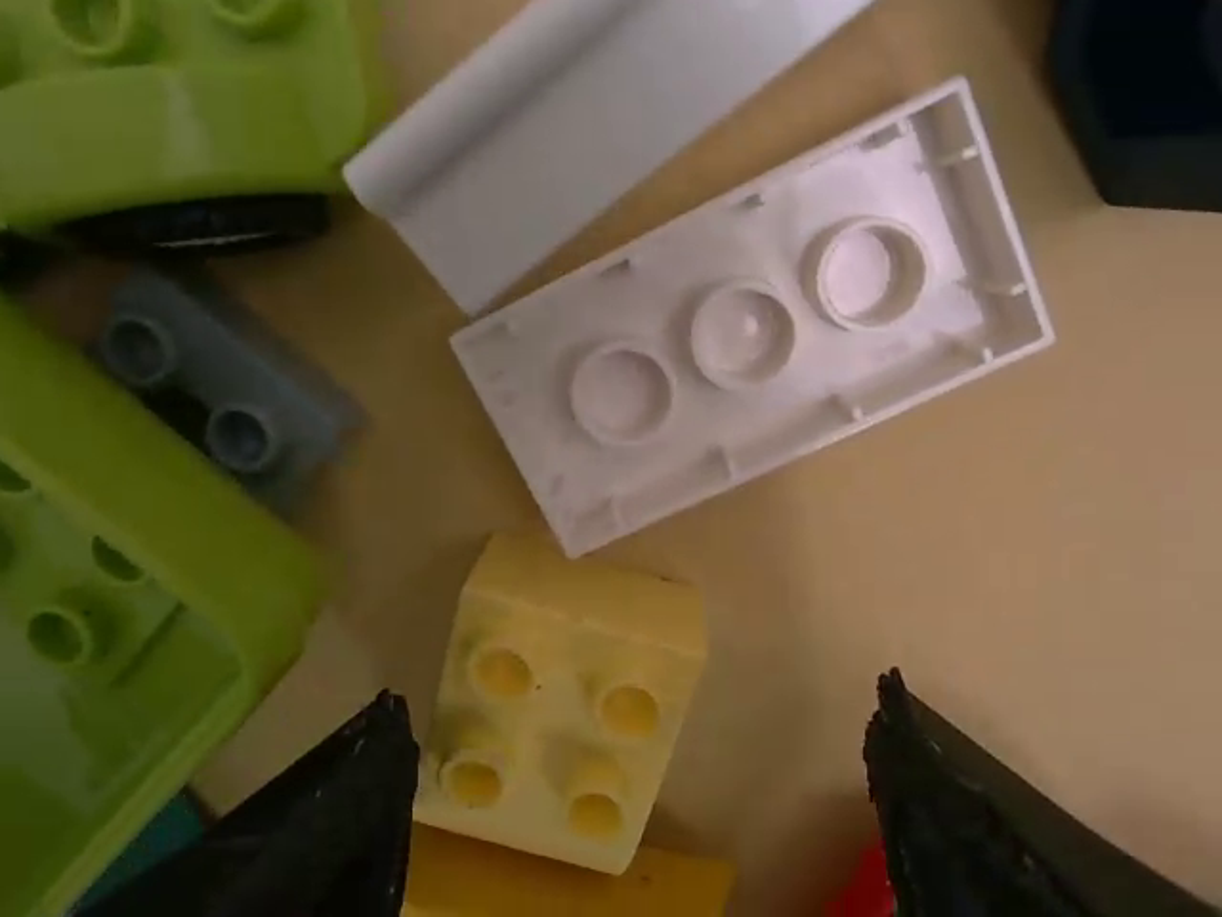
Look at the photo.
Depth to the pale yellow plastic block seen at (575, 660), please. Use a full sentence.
Relative to the camera, the pale yellow plastic block seen at (575, 660) sits at a depth of 9.6 centimetres.
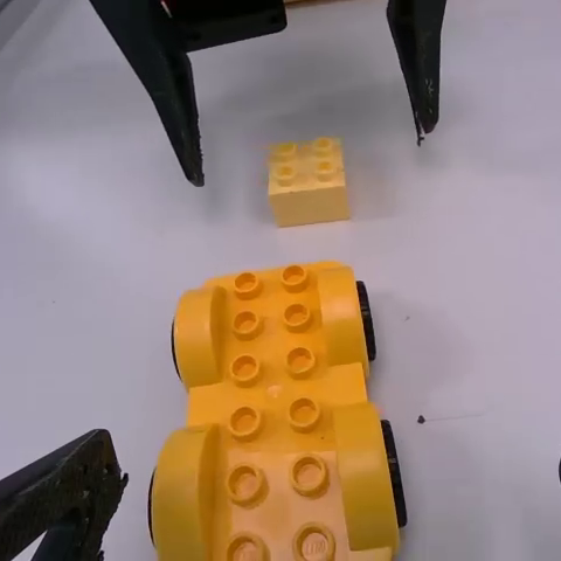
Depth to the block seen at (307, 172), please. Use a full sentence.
Relative to the camera, the block seen at (307, 172) sits at a depth of 19.2 centimetres.
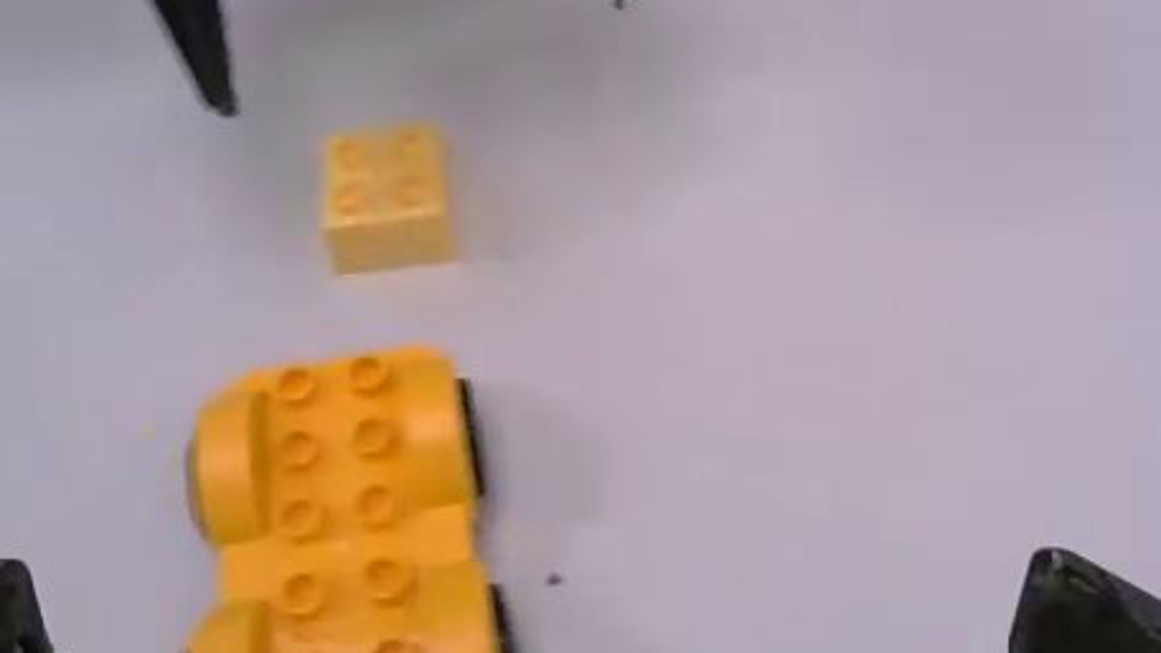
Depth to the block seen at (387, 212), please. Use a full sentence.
Relative to the camera, the block seen at (387, 212) sits at a depth of 25.8 centimetres.
